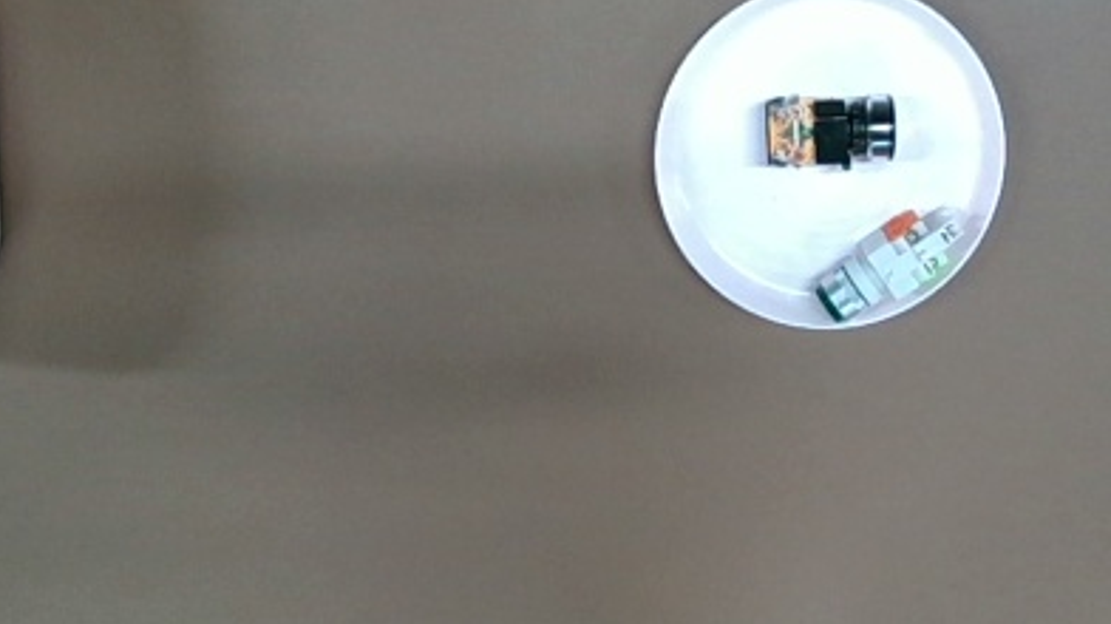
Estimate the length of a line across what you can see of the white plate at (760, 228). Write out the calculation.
Real size ≈ 18.5 cm
Edges: (656, 154), (1004, 154)
Size in pixels = 1004 − 656 = 348 px
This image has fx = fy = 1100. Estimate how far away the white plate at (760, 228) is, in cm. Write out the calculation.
Distance from the camera = focal length × real size ÷ size in pixels = 1100 × 18.5 ÷ 348 = 58.5 cm
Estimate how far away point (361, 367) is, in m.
0.636
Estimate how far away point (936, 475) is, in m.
0.646
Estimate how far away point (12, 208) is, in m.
0.614
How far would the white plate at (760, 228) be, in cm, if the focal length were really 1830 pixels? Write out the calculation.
Distance from the camera = focal length × real size ÷ size in pixels = 1830 × 18.5 ÷ 348 = 97.3 cm
